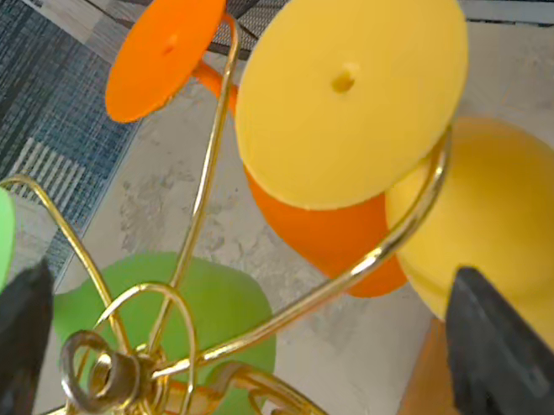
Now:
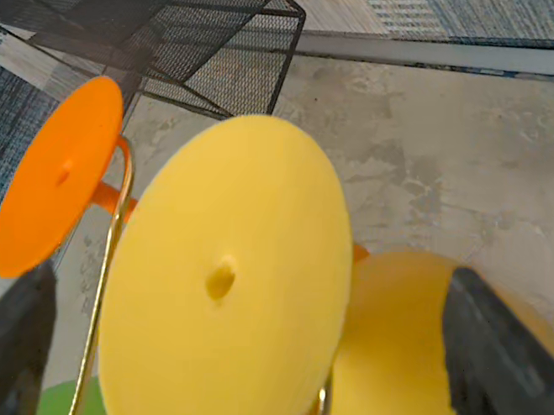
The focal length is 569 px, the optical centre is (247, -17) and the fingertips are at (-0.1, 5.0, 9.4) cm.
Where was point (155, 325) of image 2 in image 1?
[287, 113]
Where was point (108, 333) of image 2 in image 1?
[247, 124]
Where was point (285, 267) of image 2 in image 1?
[402, 68]
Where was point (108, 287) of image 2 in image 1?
[241, 99]
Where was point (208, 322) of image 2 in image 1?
[334, 108]
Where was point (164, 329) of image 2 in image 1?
[295, 115]
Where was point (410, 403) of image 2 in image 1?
[486, 219]
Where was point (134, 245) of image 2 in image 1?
[261, 68]
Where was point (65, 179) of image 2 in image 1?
[171, 51]
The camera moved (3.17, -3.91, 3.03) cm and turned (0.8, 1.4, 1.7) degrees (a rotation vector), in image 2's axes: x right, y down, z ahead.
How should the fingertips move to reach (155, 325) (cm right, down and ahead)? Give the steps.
In image 1: (287, 113)
Lens distortion: small
With the camera's turn undone = (287, 113) rotated by (-0.8, -1.4, -1.7) degrees = (277, 120)
Parallax in y = 120 - 325 = -205 px
Pixels from centre = 120 - (-17) = 137 px
Depth = (focal length * move down - pixels from centre * move ahead) / parallax = (569 * (-3.91) - 137 * 3.03) / (-205) = (-2224.79 - 415.11) / (-205) = -2639.9 / (-205) = 12.9 cm
Right of the camera: about -2.1 cm
Down from the camera: about 7.3 cm
Offset = (right, down, depth) - fingertips = (-2.1, 7.3, 12.9) - (-0.1, 5.0, 9.4) = (-2.0, 2.3, 3.5) cm
Between the fingers? no
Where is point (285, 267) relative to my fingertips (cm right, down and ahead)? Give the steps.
In image 1: (402, 68)
Lens distortion: small
With the camera's turn undone = (402, 68) rotated by (-0.8, -1.4, -1.7) degrees = (390, 71)
Parallax in y = 71 - 267 = -196 px
Pixels from centre = 71 - (-17) = 88 px
Depth = (focal length * move down - pixels from centre * move ahead) / parallax = (569 * (-3.91) - 88 * 3.03) / (-196) = (-2224.79 - 266.64) / (-196) = -2491.43 / (-196) = 12.7 cm
Right of the camera: about 0.8 cm
Down from the camera: about 5.9 cm
Offset = (right, down, depth) - fingertips = (0.8, 5.9, 12.7) - (-0.1, 5.0, 9.4) = (0.9, 0.9, 3.3) cm
Between the fingers? no
